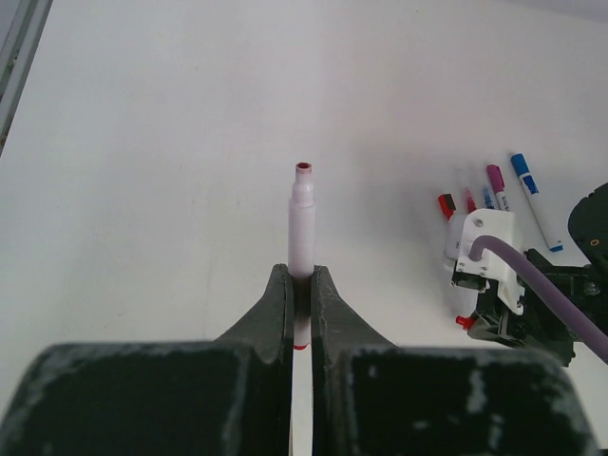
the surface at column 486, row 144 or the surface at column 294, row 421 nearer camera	the surface at column 294, row 421
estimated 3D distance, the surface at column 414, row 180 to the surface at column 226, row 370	47.1 centimeters
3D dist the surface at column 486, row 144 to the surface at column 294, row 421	53.7 centimeters
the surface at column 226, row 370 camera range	3.4 centimeters
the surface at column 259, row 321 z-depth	9.0 centimeters
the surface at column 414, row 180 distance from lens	47.6 centimeters
